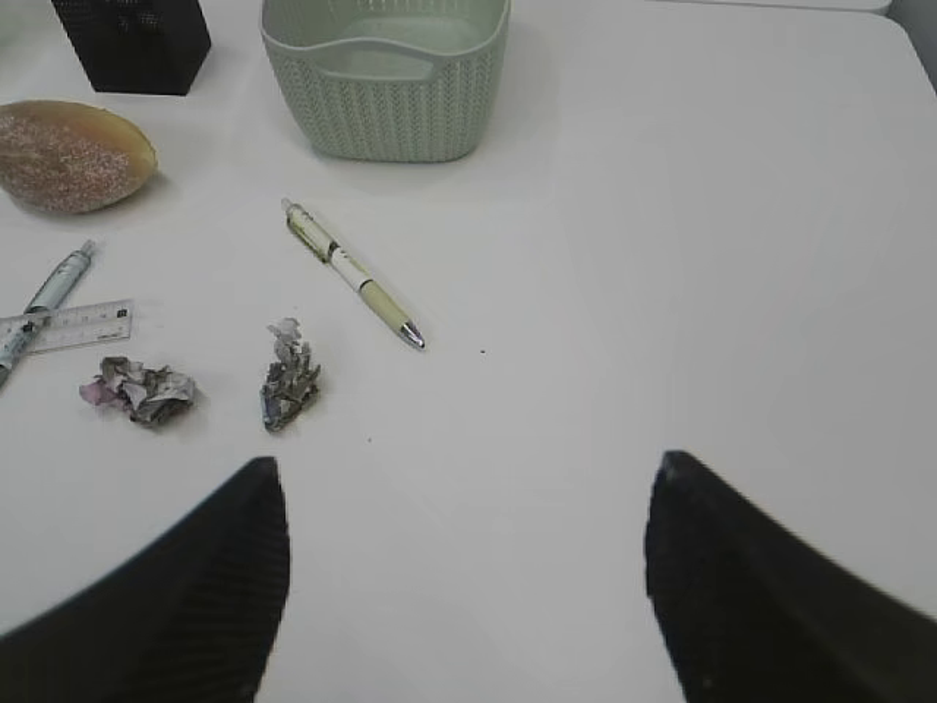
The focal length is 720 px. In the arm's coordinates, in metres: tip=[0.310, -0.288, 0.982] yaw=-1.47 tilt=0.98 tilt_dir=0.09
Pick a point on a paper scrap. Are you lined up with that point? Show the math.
Paper scrap: pixel (151, 396)
Spot straight below the gripper: (450, 654)
Offset right in the image ≈ -0.148 m
Offset up in the image ≈ 0.117 m
Image right, in the arm's axes = (cos(yaw), sin(yaw)) = (cos(-1.47), sin(-1.47)) = (0.101, -0.995)
Image up, in the arm's axes = (-sin(yaw), cos(yaw)) = (0.995, 0.101)
Move = offset right × image right + offset up × image up = -0.148 × (0.101, -0.995) + 0.117 × (0.995, 0.101) = (0.101, 0.159) m
Goal = tip + move = (0.310, -0.288) + (0.101, 0.159) = (0.411, -0.129) m
Length of the move = √(0.101² + 0.159²) = 0.188 m
Lined up (within 0.02 m)? 0.188 ≥ 0.02, so no
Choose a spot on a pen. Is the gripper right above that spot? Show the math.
Pen: pixel (300, 223)
Spot straight below the gripper: (450, 654)
Offset right in the image ≈ -0.092 m
Offset up in the image ≈ 0.244 m
Image right, in the arm's axes = (cos(yaw), sin(yaw)) = (cos(-1.47), sin(-1.47)) = (0.101, -0.995)
Image up, in the arm's axes = (-sin(yaw), cos(yaw)) = (0.995, 0.101)
Move = offset right × image right + offset up × image up = -0.092 × (0.101, -0.995) + 0.244 × (0.995, 0.101) = (0.233, 0.116) m
Goal = tip + move = (0.310, -0.288) + (0.233, 0.116) = (0.543, -0.172) m
Length of the move = √(0.233² + 0.116²) = 0.260 m
Lined up (within 0.02 m)? 0.260 ≥ 0.02, so no
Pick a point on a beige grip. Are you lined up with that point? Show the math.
Beige grip: pixel (378, 300)
Spot straight below the gripper: (450, 654)
Offset right in the image ≈ -0.041 m
Offset up in the image ≈ 0.184 m
Image right, in the arm's axes = (cos(yaw), sin(yaw)) = (cos(-1.47), sin(-1.47)) = (0.101, -0.995)
Image up, in the arm's axes = (-sin(yaw), cos(yaw)) = (0.995, 0.101)
Move = offset right × image right + offset up × image up = -0.041 × (0.101, -0.995) + 0.184 × (0.995, 0.101) = (0.179, 0.059) m
Goal = tip + move = (0.310, -0.288) + (0.179, 0.059) = (0.489, -0.229) m
Length of the move = √(0.179² + 0.059²) = 0.188 m
Lined up (within 0.02 m)? 0.188 ≥ 0.02, so no
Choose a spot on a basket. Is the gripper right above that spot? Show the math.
Basket: pixel (385, 79)
Spot straight below the gripper: (450, 654)
Offset right in the image ≈ -0.039 m
Offset up in the image ≈ 0.301 m
Image right, in the arm's axes = (cos(yaw), sin(yaw)) = (cos(-1.47), sin(-1.47)) = (0.101, -0.995)
Image up, in the arm's axes = (-sin(yaw), cos(yaw)) = (0.995, 0.101)
Move = offset right × image right + offset up × image up = -0.039 × (0.101, -0.995) + 0.301 × (0.995, 0.101) = (0.296, 0.069) m
Goal = tip + move = (0.310, -0.288) + (0.296, 0.069) = (0.606, -0.219) m
Length of the move = √(0.296² + 0.069²) = 0.304 m
Lined up (within 0.02 m)? 0.304 ≥ 0.02, so no
